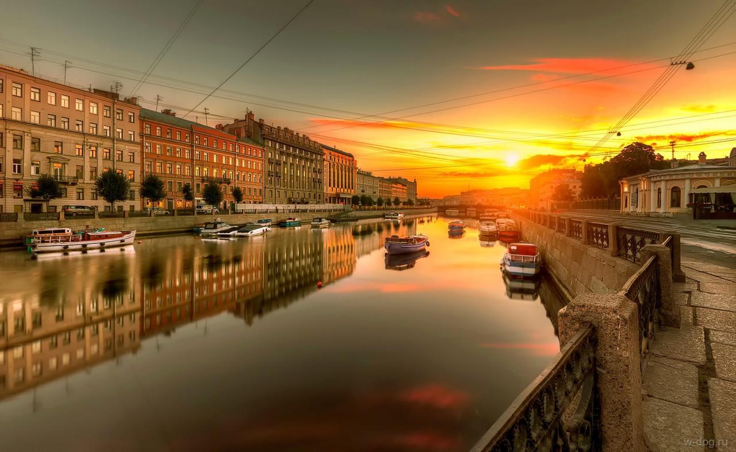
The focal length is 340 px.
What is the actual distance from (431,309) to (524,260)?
9.37m

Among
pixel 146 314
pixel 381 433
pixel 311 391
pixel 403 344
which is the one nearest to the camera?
pixel 381 433

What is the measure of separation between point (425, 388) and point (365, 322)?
19.9 ft

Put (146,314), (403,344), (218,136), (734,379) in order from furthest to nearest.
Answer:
(218,136)
(146,314)
(403,344)
(734,379)

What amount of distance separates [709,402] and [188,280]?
2405 centimetres

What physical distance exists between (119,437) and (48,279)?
19.9 meters

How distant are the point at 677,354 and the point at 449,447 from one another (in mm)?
4596

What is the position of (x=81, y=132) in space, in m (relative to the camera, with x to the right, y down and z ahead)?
(-42.54, -13.87, 50.59)

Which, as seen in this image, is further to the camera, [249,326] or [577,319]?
[249,326]

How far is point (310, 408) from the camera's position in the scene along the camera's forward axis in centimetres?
854

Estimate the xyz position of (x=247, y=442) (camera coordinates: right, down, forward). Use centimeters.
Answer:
(-258, 463, 729)

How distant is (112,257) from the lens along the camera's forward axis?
30391 millimetres

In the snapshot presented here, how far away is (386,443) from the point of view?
7387 mm

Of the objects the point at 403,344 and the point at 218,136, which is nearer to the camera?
the point at 403,344

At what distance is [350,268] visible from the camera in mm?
29141

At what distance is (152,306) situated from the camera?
16734mm

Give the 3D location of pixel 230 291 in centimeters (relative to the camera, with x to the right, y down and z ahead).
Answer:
(-815, 388, 2025)

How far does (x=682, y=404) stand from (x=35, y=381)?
1429cm

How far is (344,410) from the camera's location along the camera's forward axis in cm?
845

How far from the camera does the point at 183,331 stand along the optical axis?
544 inches

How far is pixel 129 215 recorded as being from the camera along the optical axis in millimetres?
46062

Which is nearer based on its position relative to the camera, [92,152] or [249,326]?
[249,326]

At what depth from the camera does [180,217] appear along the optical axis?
52.8m
